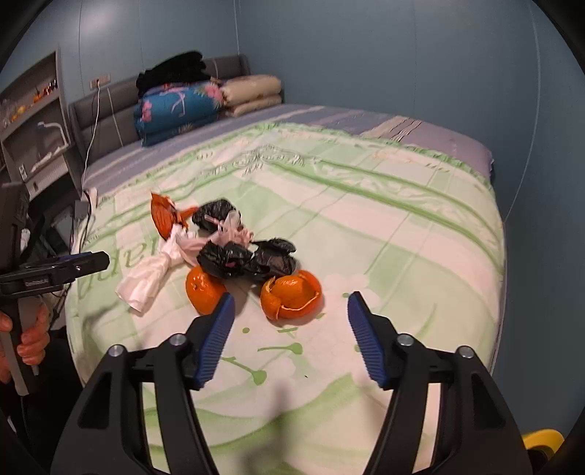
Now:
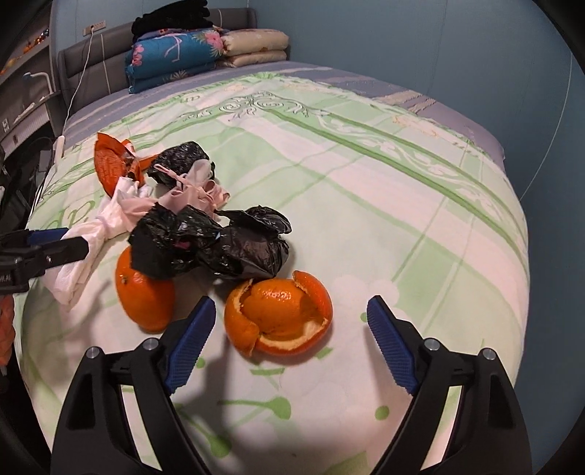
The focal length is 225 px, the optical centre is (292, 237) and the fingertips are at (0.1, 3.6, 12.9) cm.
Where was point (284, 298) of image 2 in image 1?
[293, 283]
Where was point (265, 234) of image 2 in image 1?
[280, 252]
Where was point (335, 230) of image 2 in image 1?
[325, 248]
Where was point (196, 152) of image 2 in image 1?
[227, 206]
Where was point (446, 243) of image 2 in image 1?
[405, 245]
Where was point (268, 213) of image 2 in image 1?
[280, 241]
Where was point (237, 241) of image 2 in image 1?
[265, 257]
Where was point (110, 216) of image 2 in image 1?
[171, 252]
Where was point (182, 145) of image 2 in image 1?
[217, 201]
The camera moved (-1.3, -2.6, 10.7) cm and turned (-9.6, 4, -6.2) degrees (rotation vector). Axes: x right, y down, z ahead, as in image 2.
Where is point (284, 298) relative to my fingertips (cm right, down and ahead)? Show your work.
In image 1: (293, 283)
Lens distortion: small
Without the rotation = (293, 283) rotated by (9.6, -4, 6.2) degrees = (275, 244)
Disparity in y = 244 - 298 = -54 px
Pixels from centre = 244 - 237 = 7 px
Depth = (focal length × move down - pixels from centre × move ahead) / disparity = (225 × (-2.6) - 7 × 10.7) / (-54) = (-585 - 74.9) / (-54) = -659.9 / (-54) = 12.2 cm
Right of the camera = (x - centre x) × depth / focal length = (284 - 292) × 12.2 / 225 = -0.4 cm
Down from the camera = (y - centre y) × depth / focal length = (298 - 237) × 12.2 / 225 = 3.3 cm
From the fingertips = (right, down, depth) - fingertips = (-0.4, 3.3, 12.2) - (0.1, 3.6, 12.9) = (-0.5, -0.3, -0.7) cm
Between the fingers? yes
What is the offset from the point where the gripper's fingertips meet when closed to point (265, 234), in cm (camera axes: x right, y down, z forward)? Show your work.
In image 1: (280, 252)
Lens distortion: small
Without the rotation = (280, 252) rotated by (9.6, -4, 6.2) degrees = (265, 212)
Disparity in y = 212 - 234 = -22 px
Pixels from centre = 212 - 237 = -25 px
Depth = (focal length × move down - pixels from centre × move ahead) / disparity = (225 × (-2.6) - (-25) × 10.7) / (-22) = (-585 - (-267.5)) / (-22) = -317.5 / (-22) = 14.4 cm
Right of the camera = (x - centre x) × depth / focal length = (265 - 292) × 14.4 / 225 = -1.7 cm
Down from the camera = (y - centre y) × depth / focal length = (234 - 237) × 14.4 / 225 = -0.2 cm
From the fingertips = (right, down, depth) - fingertips = (-1.7, -0.2, 14.4) - (0.1, 3.6, 12.9) = (-1.8, -3.8, 1.5) cm
Between the fingers? no
